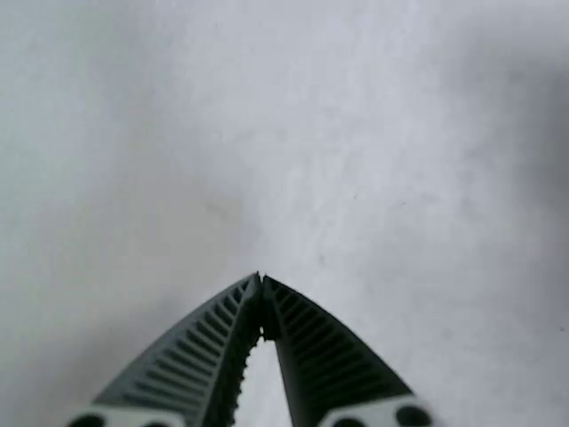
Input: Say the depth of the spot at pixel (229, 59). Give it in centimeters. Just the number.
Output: 16.7
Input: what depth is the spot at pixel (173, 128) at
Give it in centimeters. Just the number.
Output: 16.7
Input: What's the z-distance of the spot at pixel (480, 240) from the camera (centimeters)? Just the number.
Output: 15.5
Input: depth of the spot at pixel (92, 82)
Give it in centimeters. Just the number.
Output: 17.1
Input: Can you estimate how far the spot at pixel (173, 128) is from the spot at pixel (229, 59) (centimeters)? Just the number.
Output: 3.7
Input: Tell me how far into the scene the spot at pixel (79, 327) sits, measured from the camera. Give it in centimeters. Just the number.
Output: 16.6
